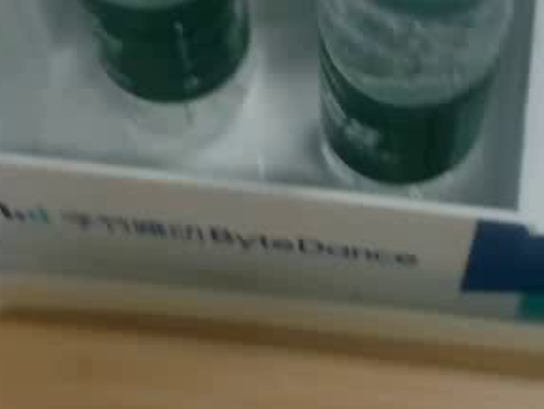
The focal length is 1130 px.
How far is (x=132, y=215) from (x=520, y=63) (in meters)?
0.148

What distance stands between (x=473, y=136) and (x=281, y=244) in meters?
0.079

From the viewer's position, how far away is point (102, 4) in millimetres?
386

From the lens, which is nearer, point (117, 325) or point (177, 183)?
point (177, 183)

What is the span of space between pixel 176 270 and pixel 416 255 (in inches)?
3.90

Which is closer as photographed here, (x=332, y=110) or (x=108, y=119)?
(x=332, y=110)

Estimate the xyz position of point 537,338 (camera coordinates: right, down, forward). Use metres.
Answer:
(0.099, 0.050, 0.417)

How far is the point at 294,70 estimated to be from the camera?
0.478 meters

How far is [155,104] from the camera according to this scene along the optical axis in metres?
0.440

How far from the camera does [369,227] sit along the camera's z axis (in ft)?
1.257

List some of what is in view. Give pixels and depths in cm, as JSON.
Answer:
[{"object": "box", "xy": [219, 232], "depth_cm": 40.7}, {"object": "bottles", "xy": [416, 16], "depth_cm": 33.0}]

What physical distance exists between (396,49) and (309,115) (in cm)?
12.9

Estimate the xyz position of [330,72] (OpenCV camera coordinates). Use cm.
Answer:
(1.9, -4.3, 37.3)

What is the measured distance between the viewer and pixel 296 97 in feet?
1.551

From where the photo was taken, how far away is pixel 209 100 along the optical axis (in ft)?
1.456

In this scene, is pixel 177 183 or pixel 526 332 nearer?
pixel 177 183

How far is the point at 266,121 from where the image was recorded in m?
0.469

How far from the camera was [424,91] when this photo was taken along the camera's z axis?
358 millimetres
